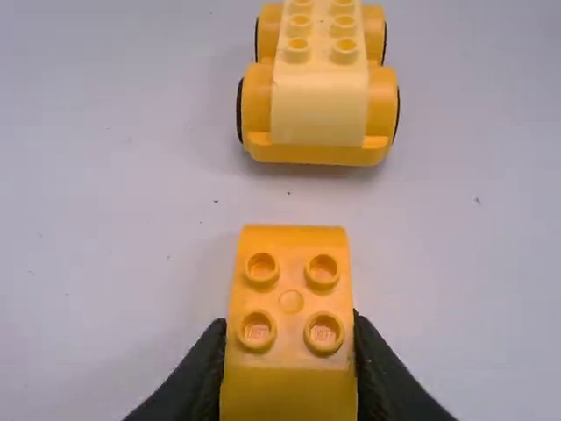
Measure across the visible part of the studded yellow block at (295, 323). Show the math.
Real span ≈ 3.2 cm
Endpoints: (228, 323), (352, 323)
Apparent span = 352 − 228 = 124 px
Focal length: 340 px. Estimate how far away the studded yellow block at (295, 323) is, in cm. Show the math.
Depth = focal length × real span ÷ apparent span = 340 × 3.2 ÷ 124 = 8.8 cm
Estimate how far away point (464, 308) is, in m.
0.108
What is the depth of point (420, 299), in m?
0.110
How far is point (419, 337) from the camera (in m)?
0.103
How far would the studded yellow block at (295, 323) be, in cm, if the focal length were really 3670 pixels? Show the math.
Depth = focal length × real span ÷ apparent span = 3670 × 3.2 ÷ 124 = 94.7 cm
